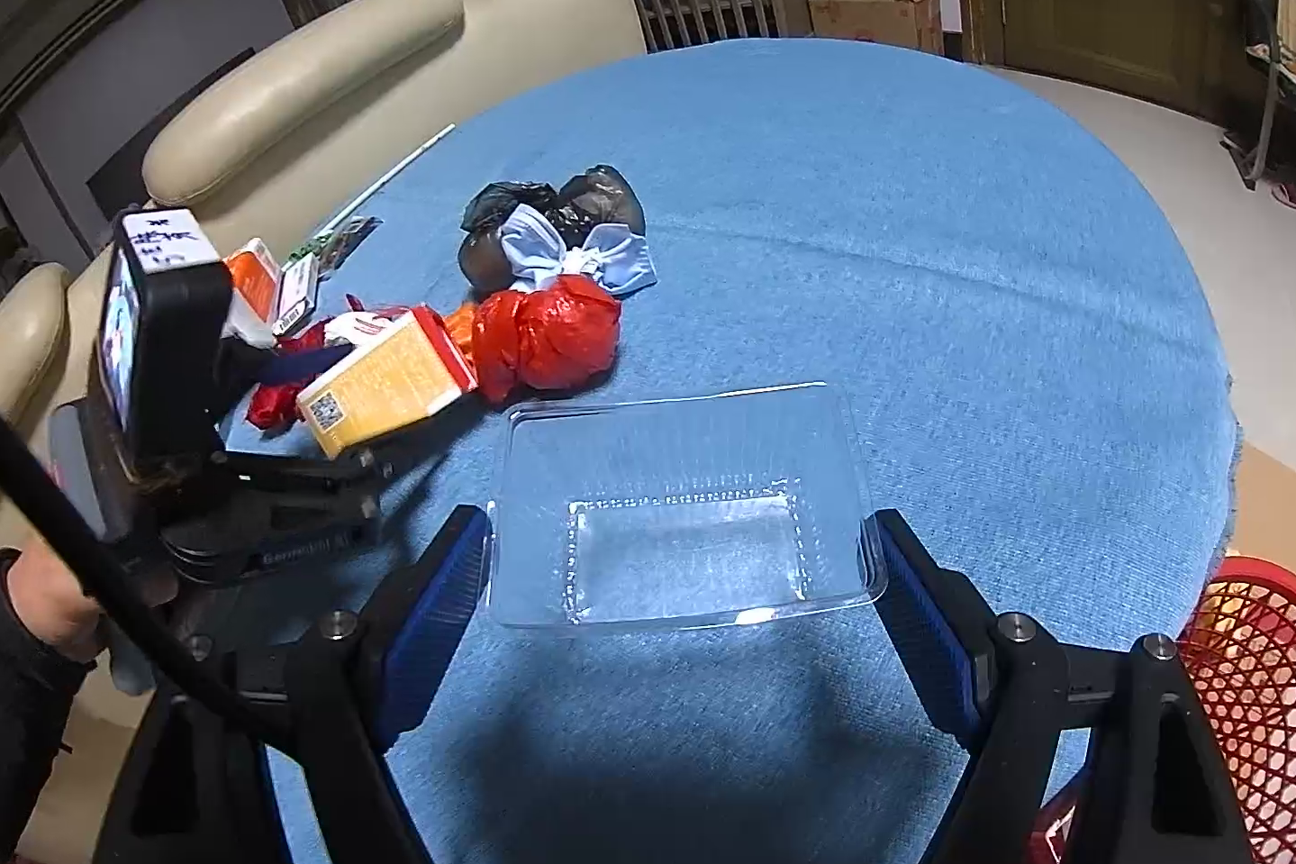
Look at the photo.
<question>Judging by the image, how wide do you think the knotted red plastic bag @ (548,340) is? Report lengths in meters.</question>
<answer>around 0.044 meters</answer>
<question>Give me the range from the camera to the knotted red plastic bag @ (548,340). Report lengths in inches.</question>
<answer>around 9.1 inches</answer>
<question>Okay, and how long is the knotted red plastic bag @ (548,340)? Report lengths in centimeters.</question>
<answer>around 6.6 centimeters</answer>
